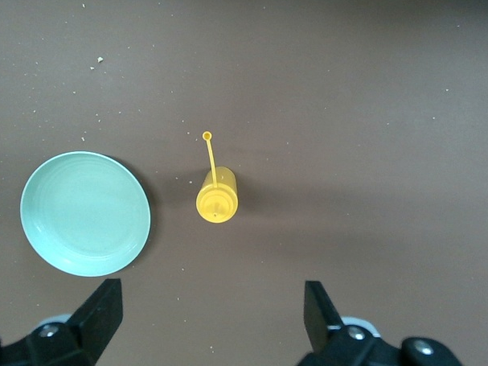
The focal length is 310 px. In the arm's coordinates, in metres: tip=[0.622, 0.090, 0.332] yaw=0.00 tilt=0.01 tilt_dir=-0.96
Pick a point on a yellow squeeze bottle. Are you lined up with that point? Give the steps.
Yellow squeeze bottle: at (217, 200)
Spot straight below the gripper: (224, 207)
Gap right in the image ≈ -0.007 m
Gap up in the image ≈ 0.007 m
Image right, in the arm's axes = (cos(yaw), sin(yaw)) = (cos(0.00), sin(0.00)) = (1.000, 0.000)
Image up, in the arm's axes = (-sin(yaw), cos(yaw)) = (0.000, 1.000)
Move = gap right × image right + gap up × image up = -0.007 × (1.000, 0.000) + 0.007 × (0.000, 1.000) = (-0.007, 0.007) m
Goal = tip + move = (0.622, 0.090) + (-0.007, 0.007) = (0.615, 0.097) m
Length of the move = √((-0.007)² + 0.007²) = 0.010 m
Lined up (within 0.02 m)? 0.010 < 0.02, so yes
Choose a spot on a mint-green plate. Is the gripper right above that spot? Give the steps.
Mint-green plate: at (85, 213)
Spot straight below the gripper: (224, 207)
Gap right in the image ≈ -0.226 m
Gap up in the image ≈ -0.041 m
Image right, in the arm's axes = (cos(yaw), sin(yaw)) = (cos(0.00), sin(0.00)) = (1.000, 0.000)
Image up, in the arm's axes = (-sin(yaw), cos(yaw)) = (0.000, 1.000)
Move = gap right × image right + gap up × image up = -0.226 × (1.000, 0.000) + (-0.041) × (0.000, 1.000) = (-0.226, -0.041) m
Goal = tip + move = (0.622, 0.090) + (-0.226, -0.041) = (0.396, 0.049) m
Length of the move = √((-0.226)² + (-0.041)²) = 0.230 m
Lined up (within 0.02 m)? 0.230 ≥ 0.02, so no
